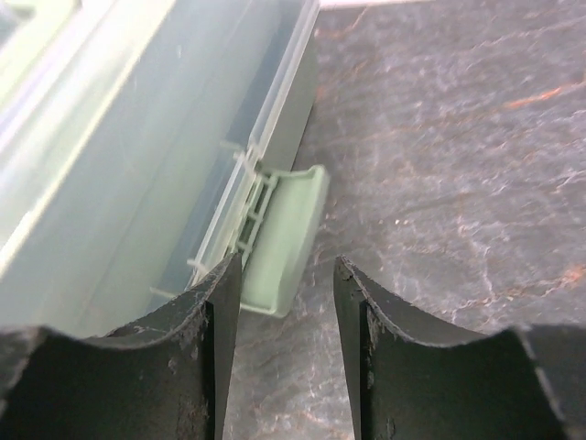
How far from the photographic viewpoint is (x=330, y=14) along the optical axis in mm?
438

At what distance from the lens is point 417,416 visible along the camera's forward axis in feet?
0.198

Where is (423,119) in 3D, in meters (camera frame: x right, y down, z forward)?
(0.130, -0.100, 0.351)

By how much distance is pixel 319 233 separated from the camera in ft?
1.044

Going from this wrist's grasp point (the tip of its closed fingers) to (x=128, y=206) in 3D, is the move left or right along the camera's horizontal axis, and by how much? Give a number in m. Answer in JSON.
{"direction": "left", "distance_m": 0.075}

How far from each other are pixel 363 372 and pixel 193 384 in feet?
0.135

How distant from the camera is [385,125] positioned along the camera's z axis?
0.355 meters

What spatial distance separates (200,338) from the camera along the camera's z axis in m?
0.080

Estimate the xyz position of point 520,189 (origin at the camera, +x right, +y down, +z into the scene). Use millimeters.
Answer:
(196, -27, 305)

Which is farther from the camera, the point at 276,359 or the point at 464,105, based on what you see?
the point at 464,105

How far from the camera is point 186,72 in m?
0.188

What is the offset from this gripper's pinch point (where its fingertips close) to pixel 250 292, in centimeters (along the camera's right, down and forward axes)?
(-2.1, 2.3, 5.7)

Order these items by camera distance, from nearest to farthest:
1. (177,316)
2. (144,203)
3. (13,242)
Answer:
(177,316), (13,242), (144,203)

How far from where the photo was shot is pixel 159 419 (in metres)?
0.063

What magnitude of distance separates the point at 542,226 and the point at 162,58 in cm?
30.2

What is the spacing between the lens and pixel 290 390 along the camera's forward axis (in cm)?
26.8

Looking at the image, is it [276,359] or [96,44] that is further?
[276,359]

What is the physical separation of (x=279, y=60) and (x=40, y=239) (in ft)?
0.682

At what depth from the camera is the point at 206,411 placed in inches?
3.36

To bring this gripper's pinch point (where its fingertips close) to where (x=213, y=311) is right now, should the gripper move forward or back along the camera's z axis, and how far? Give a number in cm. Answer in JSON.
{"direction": "back", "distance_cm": 5.6}

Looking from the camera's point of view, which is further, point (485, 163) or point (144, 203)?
point (485, 163)

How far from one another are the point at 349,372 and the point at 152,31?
16.4cm

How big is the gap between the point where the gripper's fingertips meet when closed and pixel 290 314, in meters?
0.155

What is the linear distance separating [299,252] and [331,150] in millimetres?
167

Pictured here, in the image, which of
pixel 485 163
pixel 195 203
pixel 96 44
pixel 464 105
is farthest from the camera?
pixel 464 105

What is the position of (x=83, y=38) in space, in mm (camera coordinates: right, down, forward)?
(-84, -73, 143)

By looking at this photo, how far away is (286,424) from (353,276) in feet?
0.641
